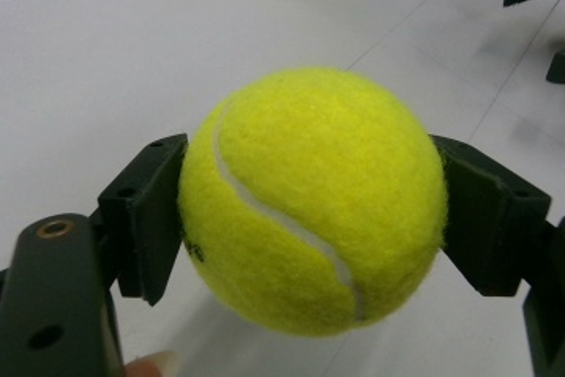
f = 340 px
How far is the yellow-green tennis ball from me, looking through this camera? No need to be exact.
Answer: Seen from the camera, the yellow-green tennis ball lies at a depth of 5 cm.
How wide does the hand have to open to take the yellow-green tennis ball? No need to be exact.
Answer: From the image, the width of the yellow-green tennis ball is estimated at 5 cm.
